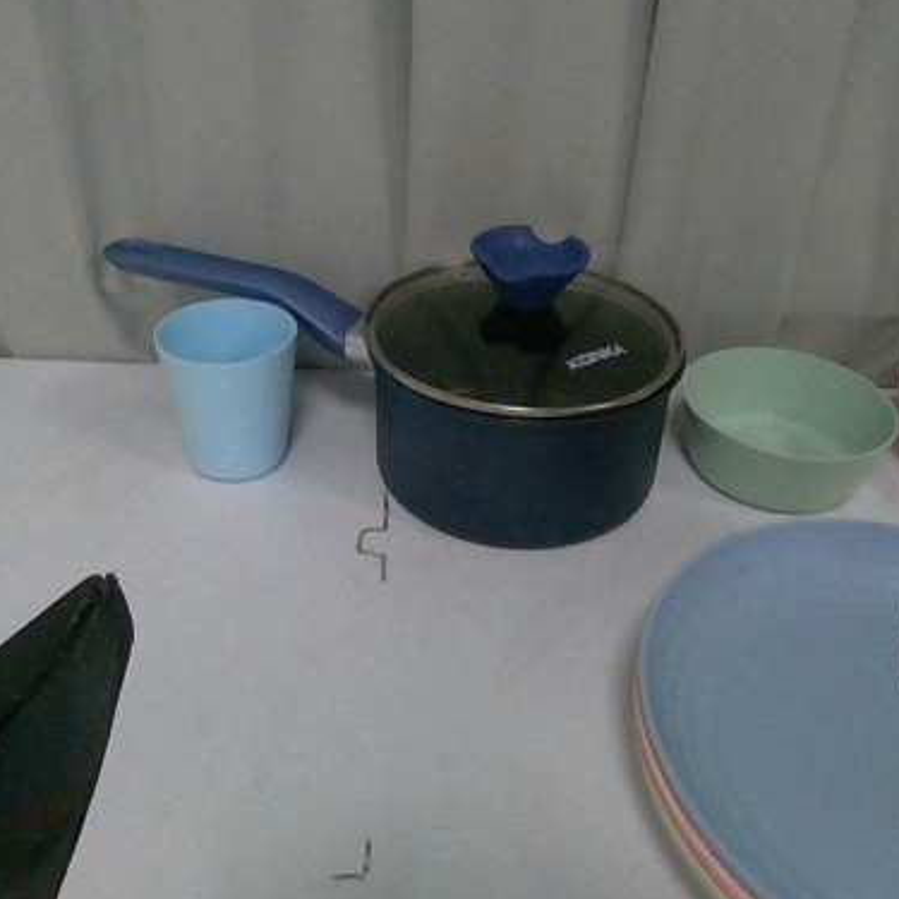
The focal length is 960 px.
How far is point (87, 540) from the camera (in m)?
0.498
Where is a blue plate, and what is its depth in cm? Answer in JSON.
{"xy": [777, 703], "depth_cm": 39.9}
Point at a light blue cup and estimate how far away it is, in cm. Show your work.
Pixel: (224, 406)
Edges: (225, 298), (225, 480)
Size in pixels = 480 - 298 = 182 px
True size ≈ 10.3 cm
Depth = focal length × true size / size in pixels = 960 × 10.3 / 182 = 54.3 cm
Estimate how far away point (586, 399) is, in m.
0.452
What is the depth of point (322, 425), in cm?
58.8
